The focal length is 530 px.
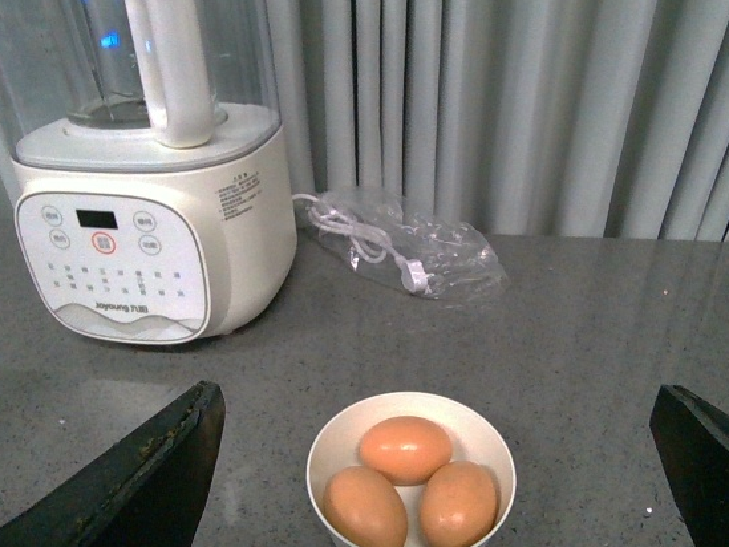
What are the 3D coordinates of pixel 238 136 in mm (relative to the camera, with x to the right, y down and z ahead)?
(-99, -108, 422)

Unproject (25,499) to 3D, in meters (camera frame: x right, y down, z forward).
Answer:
(-0.215, 0.144, 0.340)

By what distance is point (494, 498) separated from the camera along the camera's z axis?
11.38 inches

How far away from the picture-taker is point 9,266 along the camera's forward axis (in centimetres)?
61.8

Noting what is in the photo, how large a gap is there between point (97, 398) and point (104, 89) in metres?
0.246

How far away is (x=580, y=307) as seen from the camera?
521mm

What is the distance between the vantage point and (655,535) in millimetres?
304

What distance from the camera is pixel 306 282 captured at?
56.7 cm

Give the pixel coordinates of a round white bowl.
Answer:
(413, 539)

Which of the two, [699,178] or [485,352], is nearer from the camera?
[485,352]

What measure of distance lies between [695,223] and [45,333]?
73.8 centimetres

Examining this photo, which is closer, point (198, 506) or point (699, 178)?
point (198, 506)

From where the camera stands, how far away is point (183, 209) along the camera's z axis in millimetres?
378

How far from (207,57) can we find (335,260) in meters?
0.281

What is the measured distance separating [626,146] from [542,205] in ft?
0.394

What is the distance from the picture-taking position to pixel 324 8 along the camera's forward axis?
555 millimetres

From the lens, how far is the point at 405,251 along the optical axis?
0.568 meters

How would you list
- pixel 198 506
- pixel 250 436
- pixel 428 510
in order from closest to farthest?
pixel 198 506 → pixel 428 510 → pixel 250 436
